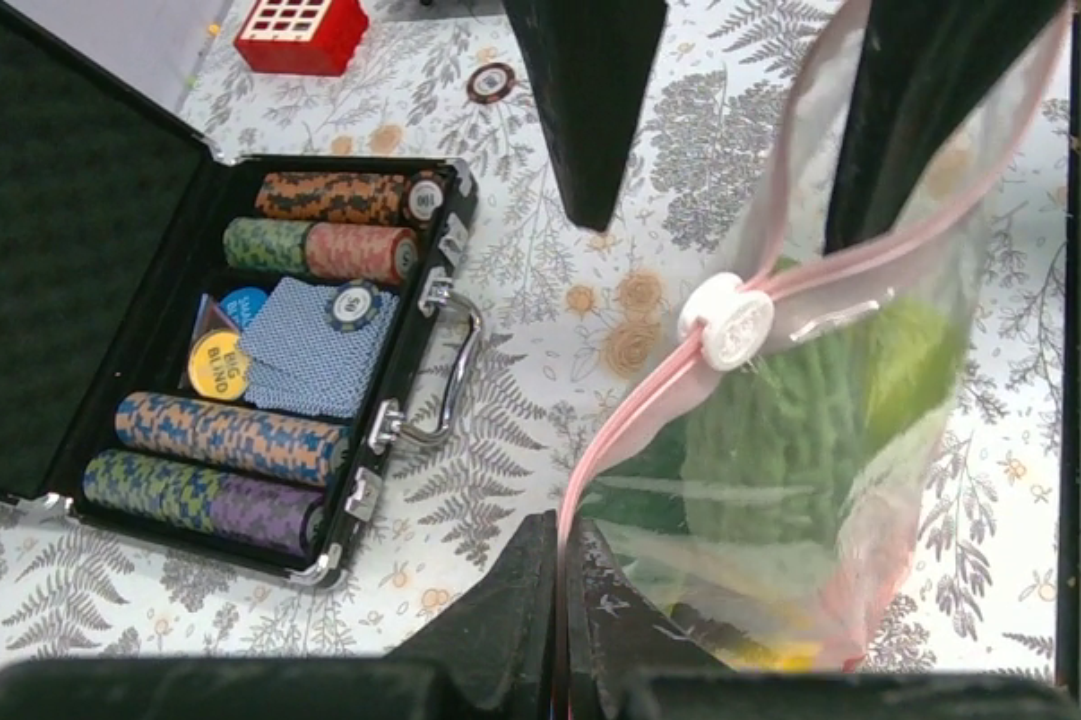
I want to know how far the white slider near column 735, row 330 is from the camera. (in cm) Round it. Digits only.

13

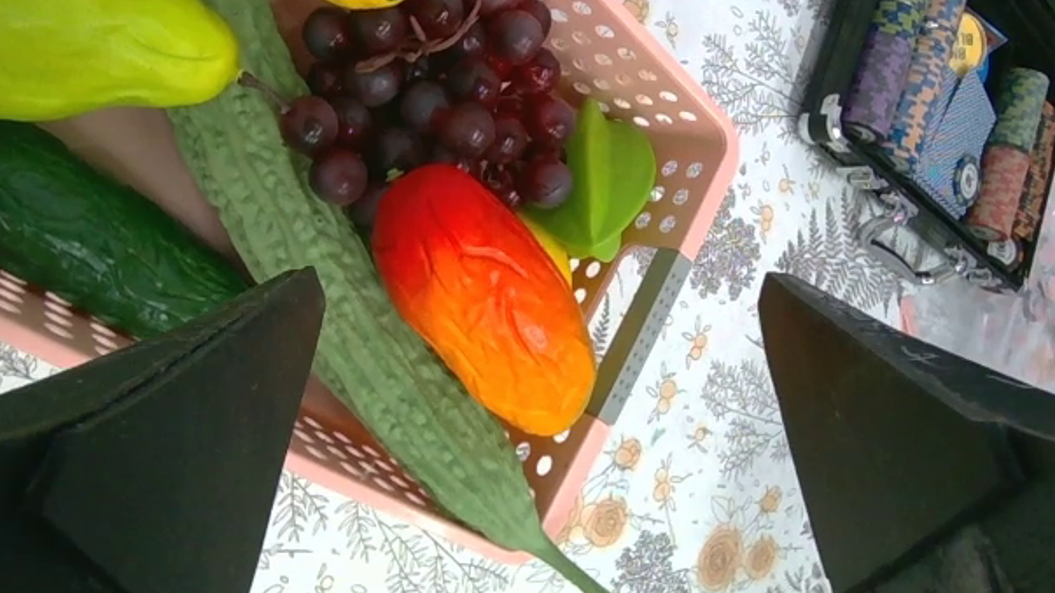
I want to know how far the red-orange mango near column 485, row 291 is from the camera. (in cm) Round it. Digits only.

25

